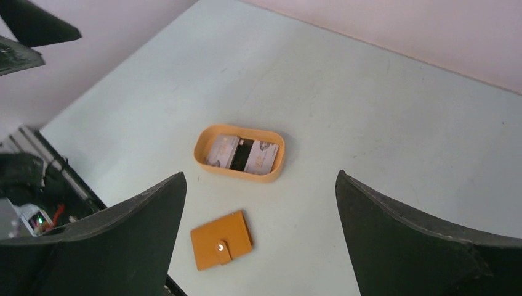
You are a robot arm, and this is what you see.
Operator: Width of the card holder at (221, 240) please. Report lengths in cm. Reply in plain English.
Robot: It measures about 10.7 centimetres.
